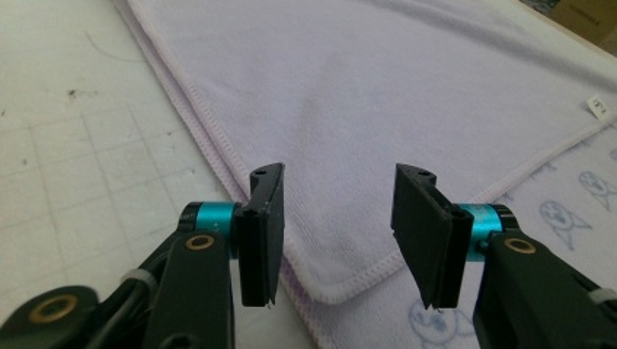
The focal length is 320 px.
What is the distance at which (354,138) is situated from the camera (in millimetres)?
178

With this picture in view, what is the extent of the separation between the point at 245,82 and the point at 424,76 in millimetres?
136

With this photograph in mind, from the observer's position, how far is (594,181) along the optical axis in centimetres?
20.5

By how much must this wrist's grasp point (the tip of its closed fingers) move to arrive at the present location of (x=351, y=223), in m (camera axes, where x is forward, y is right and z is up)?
(0.029, 0.010, -0.015)

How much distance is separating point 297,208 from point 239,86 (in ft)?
0.284

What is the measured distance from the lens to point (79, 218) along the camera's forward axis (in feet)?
0.383

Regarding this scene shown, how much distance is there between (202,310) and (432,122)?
190mm

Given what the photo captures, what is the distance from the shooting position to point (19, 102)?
0.468 ft

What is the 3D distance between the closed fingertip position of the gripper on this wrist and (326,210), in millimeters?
32

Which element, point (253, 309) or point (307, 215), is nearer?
point (253, 309)

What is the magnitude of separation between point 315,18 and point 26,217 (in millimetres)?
230

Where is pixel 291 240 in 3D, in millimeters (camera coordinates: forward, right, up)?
(131, -7, -27)

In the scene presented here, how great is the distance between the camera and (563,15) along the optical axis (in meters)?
2.150

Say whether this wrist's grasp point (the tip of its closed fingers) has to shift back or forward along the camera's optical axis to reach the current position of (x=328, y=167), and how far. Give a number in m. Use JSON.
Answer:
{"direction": "forward", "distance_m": 0.047}

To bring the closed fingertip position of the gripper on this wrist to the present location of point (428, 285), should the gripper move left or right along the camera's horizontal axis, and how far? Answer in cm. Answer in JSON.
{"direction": "right", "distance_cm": 2.0}

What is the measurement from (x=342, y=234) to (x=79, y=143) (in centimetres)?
12.2

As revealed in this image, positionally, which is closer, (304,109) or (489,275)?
(489,275)

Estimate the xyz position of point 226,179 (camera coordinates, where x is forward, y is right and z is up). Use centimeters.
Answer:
(14.2, -3.7, -0.2)

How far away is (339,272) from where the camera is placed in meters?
0.127

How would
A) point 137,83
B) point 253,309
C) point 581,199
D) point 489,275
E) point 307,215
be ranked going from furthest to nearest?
point 581,199 > point 137,83 > point 307,215 > point 253,309 > point 489,275

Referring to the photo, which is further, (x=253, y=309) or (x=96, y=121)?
(x=96, y=121)

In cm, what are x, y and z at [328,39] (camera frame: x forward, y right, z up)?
(24.0, 1.5, 10.2)

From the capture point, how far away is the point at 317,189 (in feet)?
0.494

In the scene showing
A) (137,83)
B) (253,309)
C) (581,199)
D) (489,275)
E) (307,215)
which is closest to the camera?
(489,275)

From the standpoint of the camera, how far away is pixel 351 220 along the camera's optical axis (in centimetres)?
14.4

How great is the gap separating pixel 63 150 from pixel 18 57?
0.071m

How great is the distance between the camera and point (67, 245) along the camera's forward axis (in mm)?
110
